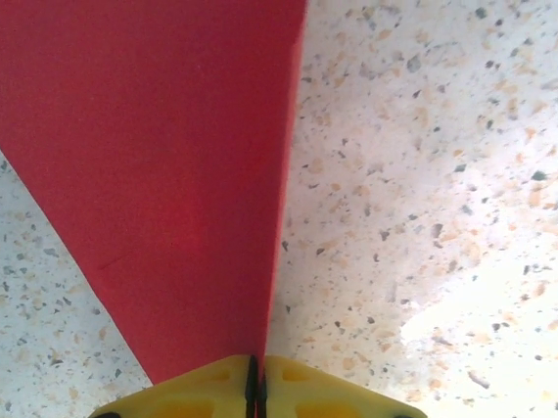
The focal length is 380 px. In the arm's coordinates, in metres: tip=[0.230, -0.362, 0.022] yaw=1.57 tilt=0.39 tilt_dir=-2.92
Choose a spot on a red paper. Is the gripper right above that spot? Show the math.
Red paper: pixel (139, 116)
Spot straight below the gripper: (260, 358)
Gap right in the image ≈ -0.030 m
Gap up in the image ≈ 0.064 m
Image right, in the arm's axes = (cos(yaw), sin(yaw)) = (cos(1.57), sin(1.57)) = (0.001, 1.000)
Image up, in the arm's axes = (-sin(yaw), cos(yaw)) = (-1.000, 0.001)
Move = gap right * image right + gap up * image up = -0.030 * (0.001, 1.000) + 0.064 * (-1.000, 0.001) = (-0.064, -0.030) m
Target = tip + move = (0.230, -0.362) + (-0.064, -0.030) = (0.166, -0.392) m
Distance to move = sqrt((-0.064)^2 + (-0.030)^2) = 0.071 m
Lined up (within 0.02 m)? 0.071 >= 0.02, so no
